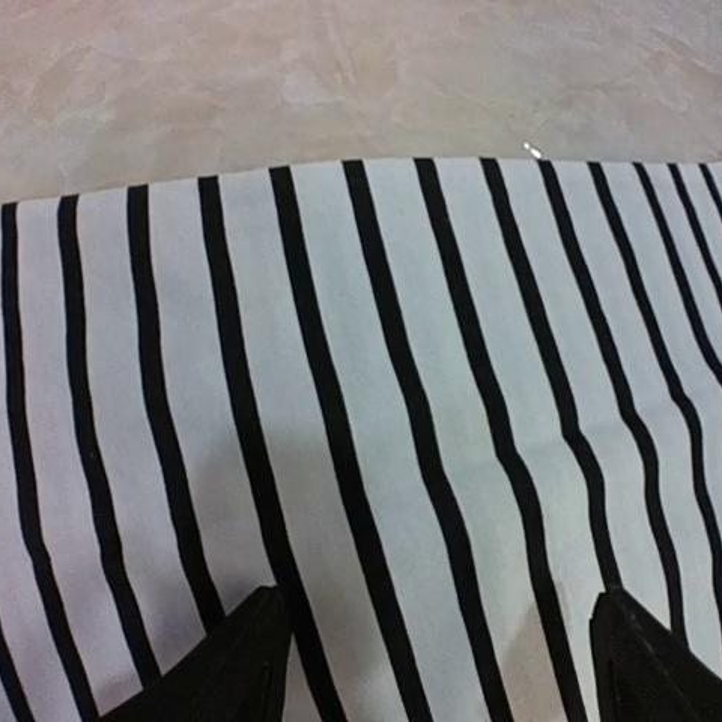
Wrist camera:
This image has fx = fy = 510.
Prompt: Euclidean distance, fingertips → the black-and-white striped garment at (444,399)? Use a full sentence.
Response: The black-and-white striped garment at (444,399) is located 50 mm from the end effector's fingertips.

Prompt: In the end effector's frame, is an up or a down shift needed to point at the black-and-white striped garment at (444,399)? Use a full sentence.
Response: In gripper coordinates, the vertical direction toward the black-and-white striped garment at (444,399) is up.

